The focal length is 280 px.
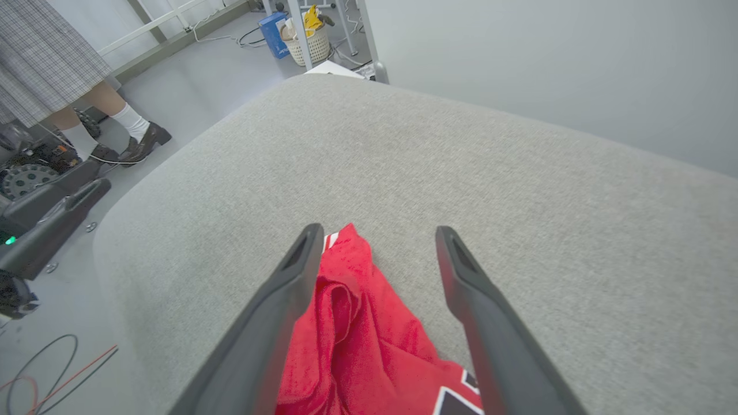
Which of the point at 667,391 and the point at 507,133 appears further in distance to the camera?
the point at 507,133

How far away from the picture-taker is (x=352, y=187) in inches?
12.44

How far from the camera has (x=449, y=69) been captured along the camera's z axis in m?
0.616

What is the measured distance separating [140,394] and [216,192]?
238 mm

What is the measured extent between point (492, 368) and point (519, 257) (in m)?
0.182

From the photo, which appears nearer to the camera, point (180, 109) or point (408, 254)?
point (408, 254)

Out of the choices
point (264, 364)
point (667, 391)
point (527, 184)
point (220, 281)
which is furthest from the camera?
point (220, 281)

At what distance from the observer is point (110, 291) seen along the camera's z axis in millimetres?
357

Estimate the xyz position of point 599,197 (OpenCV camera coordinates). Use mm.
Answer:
(199, -8, 238)

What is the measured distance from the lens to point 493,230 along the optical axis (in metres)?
0.241

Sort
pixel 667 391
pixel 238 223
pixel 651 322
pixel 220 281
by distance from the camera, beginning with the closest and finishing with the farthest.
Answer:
pixel 667 391 → pixel 651 322 → pixel 220 281 → pixel 238 223

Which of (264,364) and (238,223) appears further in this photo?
(238,223)

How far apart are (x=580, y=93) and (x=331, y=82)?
1.366ft

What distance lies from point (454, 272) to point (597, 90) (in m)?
0.513

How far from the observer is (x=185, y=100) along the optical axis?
6.452 ft

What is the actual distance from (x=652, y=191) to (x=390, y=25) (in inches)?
24.57

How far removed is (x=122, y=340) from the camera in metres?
0.306

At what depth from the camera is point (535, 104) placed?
516 millimetres

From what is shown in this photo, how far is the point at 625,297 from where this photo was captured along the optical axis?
186mm

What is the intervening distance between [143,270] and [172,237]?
5.2 centimetres

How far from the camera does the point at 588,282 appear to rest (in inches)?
7.76

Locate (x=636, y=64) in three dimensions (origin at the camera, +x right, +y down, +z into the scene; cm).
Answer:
(36.5, -19.4, 36.7)

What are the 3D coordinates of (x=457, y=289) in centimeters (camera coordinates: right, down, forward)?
(2.6, 2.4, 8.3)
